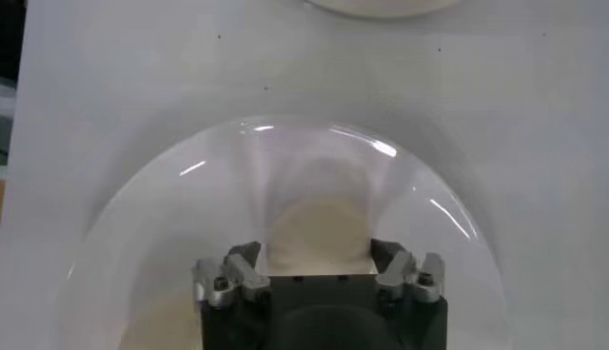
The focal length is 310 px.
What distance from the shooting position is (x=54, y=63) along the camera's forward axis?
0.846ft

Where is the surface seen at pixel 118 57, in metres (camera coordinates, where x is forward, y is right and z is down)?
(0.260, -0.158, -0.103)

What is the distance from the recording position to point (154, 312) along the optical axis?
232mm

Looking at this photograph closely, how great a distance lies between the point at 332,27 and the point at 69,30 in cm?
22.2

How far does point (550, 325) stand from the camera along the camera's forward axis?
25.0cm

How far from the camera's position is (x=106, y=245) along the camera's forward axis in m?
0.22

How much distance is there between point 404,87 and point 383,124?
0.126 feet

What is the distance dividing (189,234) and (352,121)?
0.16 meters

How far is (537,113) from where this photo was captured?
0.882ft

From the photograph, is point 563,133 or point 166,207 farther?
point 563,133

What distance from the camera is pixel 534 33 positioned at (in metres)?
0.28

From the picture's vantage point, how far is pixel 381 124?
26.3cm

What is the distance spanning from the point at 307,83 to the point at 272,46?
44 mm

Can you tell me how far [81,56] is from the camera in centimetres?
25.9

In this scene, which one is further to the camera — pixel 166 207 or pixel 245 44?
pixel 245 44

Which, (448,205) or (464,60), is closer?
(448,205)

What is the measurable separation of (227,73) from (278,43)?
0.05m

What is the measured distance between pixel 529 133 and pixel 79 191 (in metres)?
0.38

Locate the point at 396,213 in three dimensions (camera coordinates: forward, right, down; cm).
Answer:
(24.5, 7.0, 2.5)

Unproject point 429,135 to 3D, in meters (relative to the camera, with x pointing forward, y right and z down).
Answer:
(0.263, 0.103, -0.038)

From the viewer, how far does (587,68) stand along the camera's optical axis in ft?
0.90
